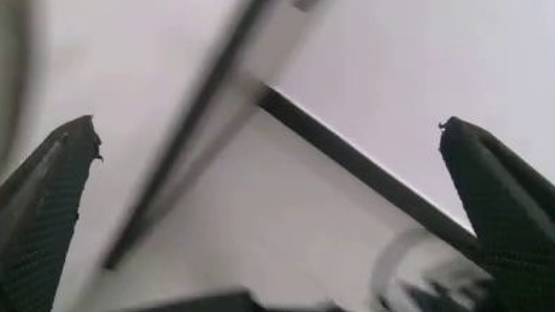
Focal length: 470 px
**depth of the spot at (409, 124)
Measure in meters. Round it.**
I'd estimate 1.10m.

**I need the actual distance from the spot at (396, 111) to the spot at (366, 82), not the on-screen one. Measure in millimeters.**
Roughly 95mm.

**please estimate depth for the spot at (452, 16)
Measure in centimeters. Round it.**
Looks like 96cm.

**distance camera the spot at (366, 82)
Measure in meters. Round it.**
The spot at (366, 82) sits about 1.10m away.

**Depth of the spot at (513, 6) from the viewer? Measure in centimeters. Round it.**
About 92cm.

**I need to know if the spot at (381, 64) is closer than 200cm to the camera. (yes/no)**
yes

